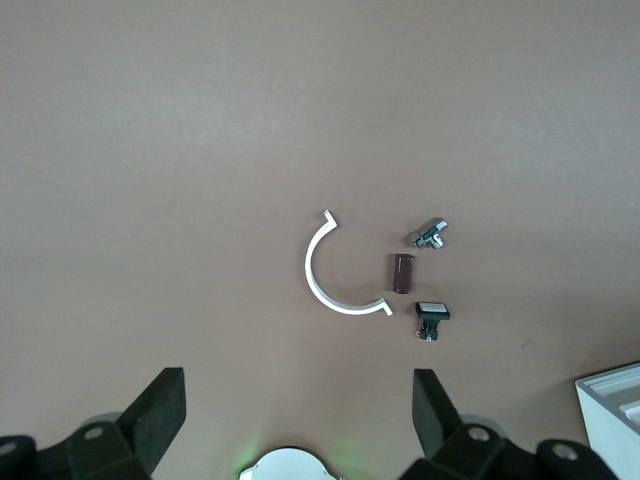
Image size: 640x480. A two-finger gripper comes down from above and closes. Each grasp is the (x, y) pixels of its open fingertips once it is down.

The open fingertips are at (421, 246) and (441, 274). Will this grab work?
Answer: No

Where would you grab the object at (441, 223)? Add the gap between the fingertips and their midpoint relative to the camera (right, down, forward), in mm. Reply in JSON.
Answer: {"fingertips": [[422, 222], [441, 251]], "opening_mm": 58, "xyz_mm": [176, -12, 626]}

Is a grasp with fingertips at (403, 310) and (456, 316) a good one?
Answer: Yes

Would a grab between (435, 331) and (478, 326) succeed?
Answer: No

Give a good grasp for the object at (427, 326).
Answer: [[408, 314], [452, 311]]

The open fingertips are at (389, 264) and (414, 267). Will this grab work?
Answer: Yes

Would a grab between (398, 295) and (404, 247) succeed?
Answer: Yes

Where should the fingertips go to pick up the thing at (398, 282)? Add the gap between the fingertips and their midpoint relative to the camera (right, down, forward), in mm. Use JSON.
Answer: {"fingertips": [[387, 271], [415, 272]], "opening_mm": 46, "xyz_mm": [129, 46, 638]}

